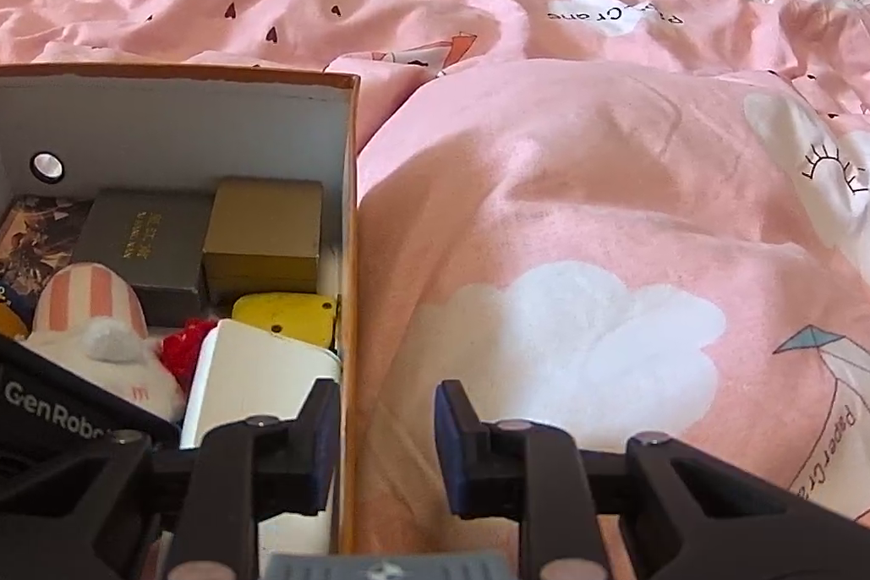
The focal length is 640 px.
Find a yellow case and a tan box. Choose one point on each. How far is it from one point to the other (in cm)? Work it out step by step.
Yellow case: pixel (303, 317), depth ~ 31.3 cm
Tan box: pixel (261, 244), depth ~ 31.4 cm
Offset in the image plane ~ 4.2 cm
Depth offset = 31.4 - 31.3 = 0.1 cm
Distance = sqrt(offset in the image plane**2 + depth offset**2) = sqrt(4.2**2 + 0.1**2) = 4.2 cm
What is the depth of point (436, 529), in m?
0.190
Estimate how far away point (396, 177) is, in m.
0.336
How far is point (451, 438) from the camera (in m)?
0.106
